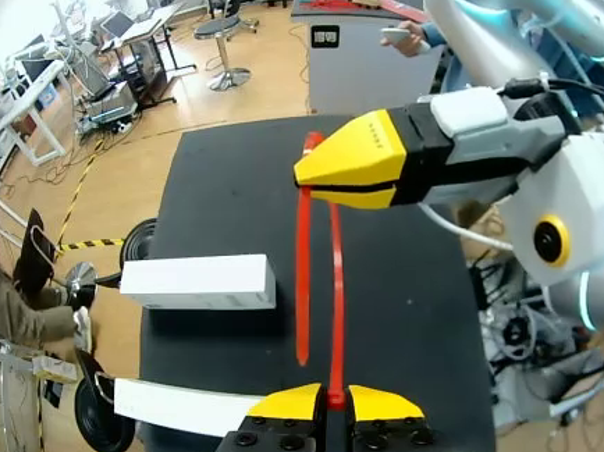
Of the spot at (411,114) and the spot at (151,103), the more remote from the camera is the spot at (151,103).
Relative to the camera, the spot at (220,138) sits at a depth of 78 cm.
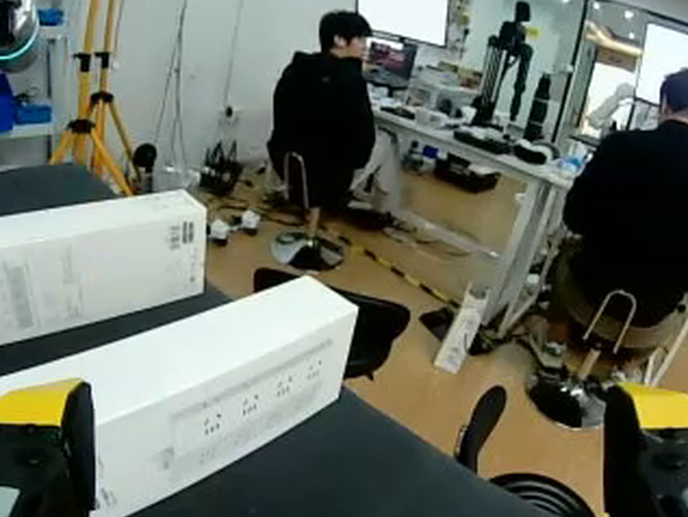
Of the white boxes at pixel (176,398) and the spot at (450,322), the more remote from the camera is the spot at (450,322).
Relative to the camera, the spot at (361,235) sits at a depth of 264 cm.
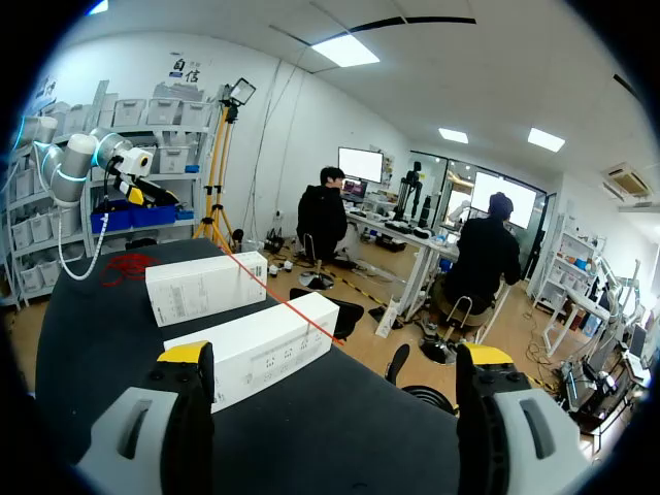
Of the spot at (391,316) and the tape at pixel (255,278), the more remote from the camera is the spot at (391,316).
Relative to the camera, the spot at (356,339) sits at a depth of 155 cm.
